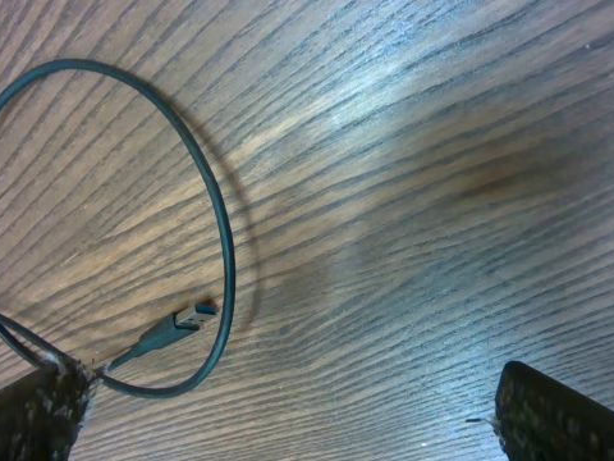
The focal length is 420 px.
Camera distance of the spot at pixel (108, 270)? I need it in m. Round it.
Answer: approximately 0.20 m
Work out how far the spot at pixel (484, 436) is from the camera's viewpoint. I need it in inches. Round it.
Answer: approximately 6 in
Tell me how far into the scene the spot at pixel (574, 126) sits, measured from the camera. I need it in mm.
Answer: approximately 125 mm
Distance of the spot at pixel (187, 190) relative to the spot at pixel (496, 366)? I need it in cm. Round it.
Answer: approximately 14 cm
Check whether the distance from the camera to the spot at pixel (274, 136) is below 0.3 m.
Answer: yes
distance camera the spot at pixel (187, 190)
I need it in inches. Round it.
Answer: approximately 7 in
